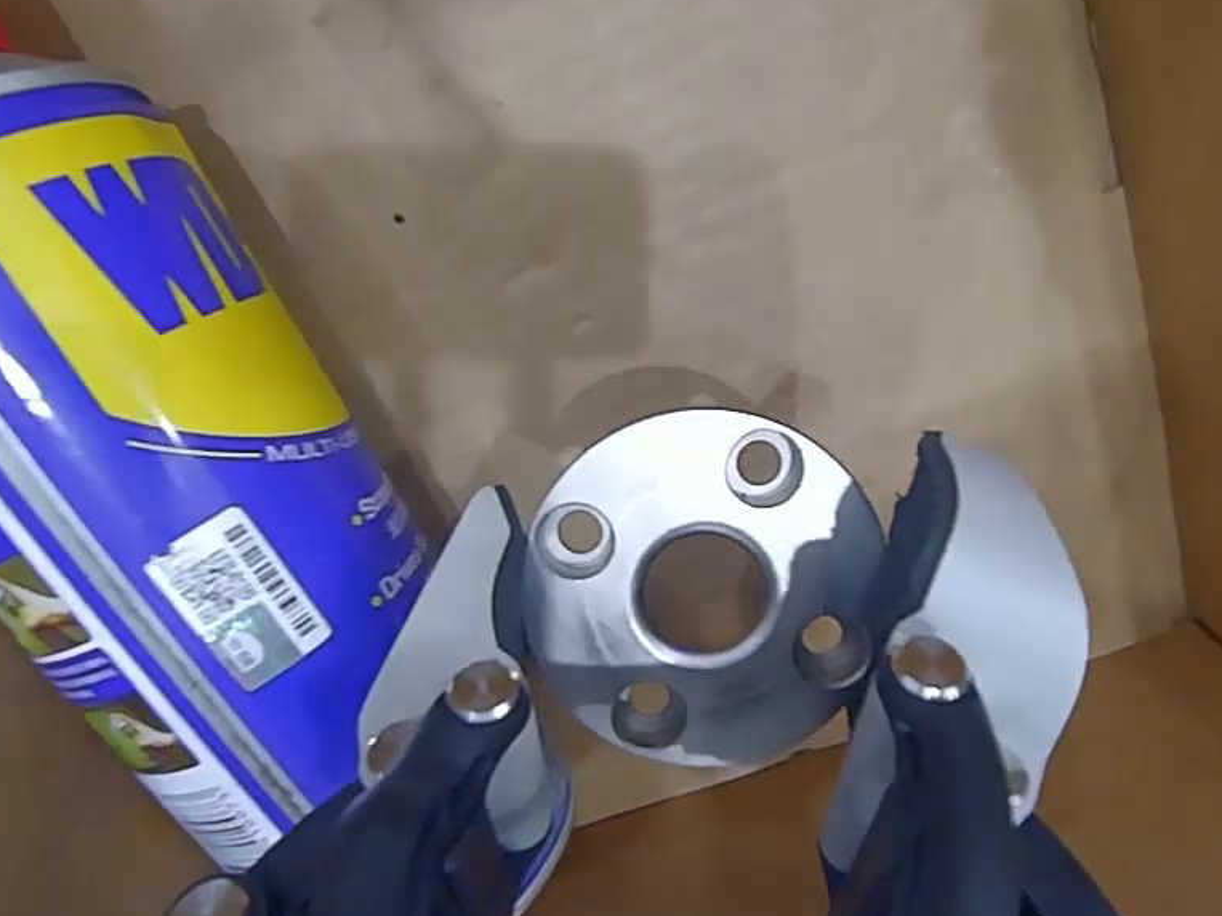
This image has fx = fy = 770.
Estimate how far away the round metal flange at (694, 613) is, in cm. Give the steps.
True size ≈ 5.1 cm
Edge pixels: (674, 762), (723, 410)
Size in pixels = √((723 - 674)² + (762 - 410)²) = 355 px
Depth = focal length × true size / size in pixels = 770 × 5.1 / 355 = 11.1 cm
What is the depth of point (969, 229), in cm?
15.0
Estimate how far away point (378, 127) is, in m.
0.14
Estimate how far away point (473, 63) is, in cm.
13.5
